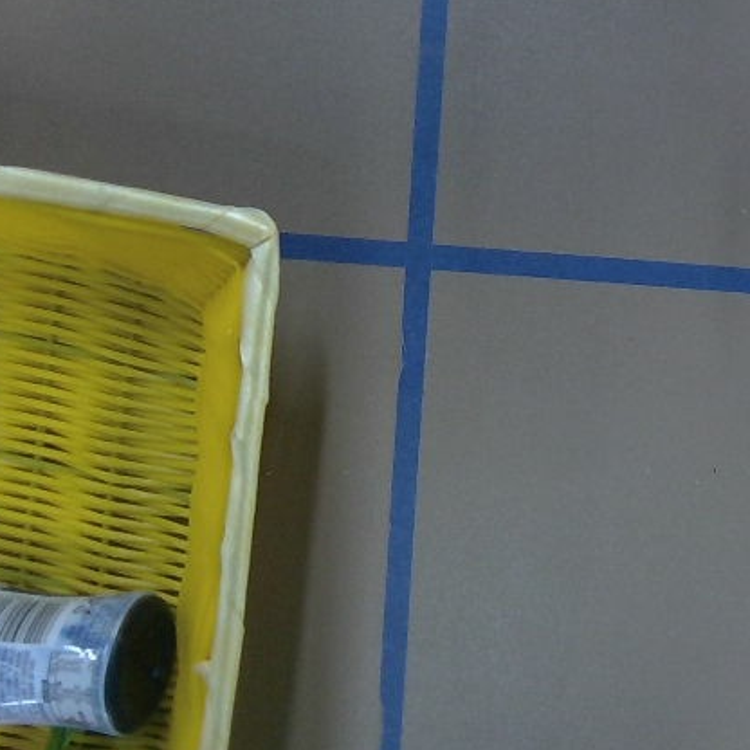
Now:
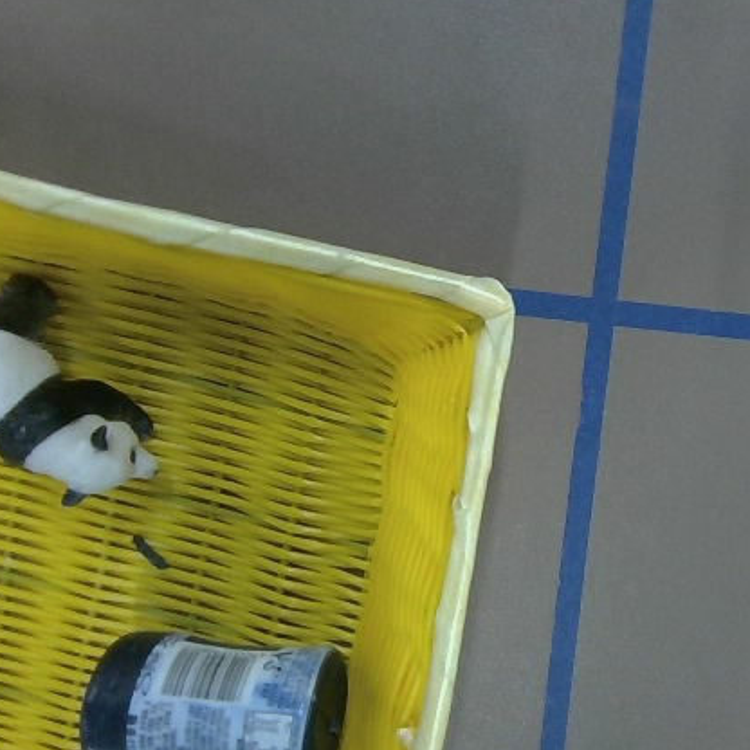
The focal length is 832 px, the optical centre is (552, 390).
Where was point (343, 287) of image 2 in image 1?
[113, 224]
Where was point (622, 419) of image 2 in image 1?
[444, 361]
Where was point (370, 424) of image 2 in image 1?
[184, 372]
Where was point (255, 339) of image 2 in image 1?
[69, 293]
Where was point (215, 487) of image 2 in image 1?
[38, 441]
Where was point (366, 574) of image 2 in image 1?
[188, 521]
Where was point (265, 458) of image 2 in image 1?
[85, 410]
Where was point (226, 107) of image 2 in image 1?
[35, 66]
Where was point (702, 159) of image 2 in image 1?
[510, 102]
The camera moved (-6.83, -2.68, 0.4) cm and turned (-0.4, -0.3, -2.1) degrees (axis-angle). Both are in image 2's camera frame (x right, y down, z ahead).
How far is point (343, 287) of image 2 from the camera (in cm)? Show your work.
Same point in image 1: (113, 224)
Lens distortion: small
Without the rotation = (113, 224) rotated by (0.4, 0.3, 2.1) degrees = (124, 203)
Parallax in x = 124 - 343 = -219 px
Pixels from centre = 124 - 552 = -428 px
Depth = (focal length * move right - pixels from centre * move ahead) / parallax = (832 * (-6.83) - (-428) * 0.4) / (-219) = (-5682.56 - (-171.2)) / (-219) = -5511.36 / (-219) = 25.2 cm
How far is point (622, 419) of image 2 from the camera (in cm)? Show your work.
Same point in image 1: (444, 361)
Lens distortion: small
Without the rotation = (444, 361) rotated by (0.4, 0.3, 2.1) degrees = (450, 351)
Parallax in x = 450 - 622 = -172 px
Pixels from centre = 450 - 552 = -102 px
Depth = (focal length * move right - pixels from centre * move ahead) / parallax = (832 * (-6.83) - (-102) * 0.4) / (-172) = (-5682.56 - (-40.8)) / (-172) = -5641.76 / (-172) = 32.8 cm
